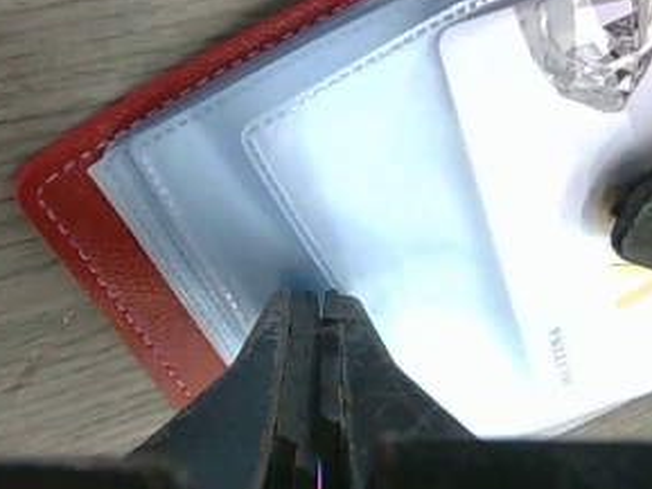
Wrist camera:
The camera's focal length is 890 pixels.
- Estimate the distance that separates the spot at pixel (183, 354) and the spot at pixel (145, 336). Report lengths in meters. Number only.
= 0.008
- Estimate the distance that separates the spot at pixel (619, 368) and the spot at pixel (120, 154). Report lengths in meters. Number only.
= 0.096
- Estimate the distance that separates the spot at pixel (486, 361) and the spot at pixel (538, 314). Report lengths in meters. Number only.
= 0.013
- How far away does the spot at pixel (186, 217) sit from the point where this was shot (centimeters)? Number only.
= 13.9
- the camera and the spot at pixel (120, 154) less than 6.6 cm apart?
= Nope.
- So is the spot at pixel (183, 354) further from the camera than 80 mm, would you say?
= Yep.
